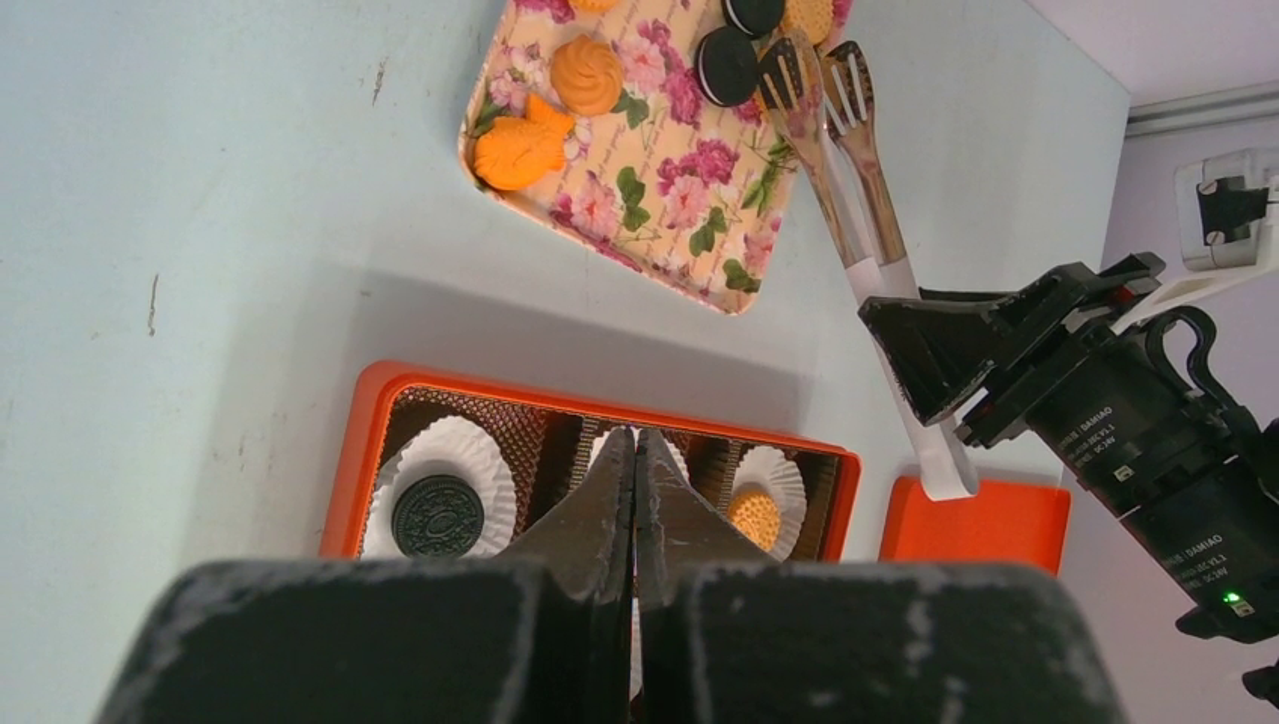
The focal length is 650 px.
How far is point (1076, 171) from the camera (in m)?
0.679
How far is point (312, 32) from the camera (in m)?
0.286
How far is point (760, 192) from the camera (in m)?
0.438
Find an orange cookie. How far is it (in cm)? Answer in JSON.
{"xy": [584, 61], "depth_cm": 34.5}
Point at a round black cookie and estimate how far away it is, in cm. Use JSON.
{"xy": [438, 516], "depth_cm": 32.9}
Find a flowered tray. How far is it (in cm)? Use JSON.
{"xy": [668, 195], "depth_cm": 39.7}
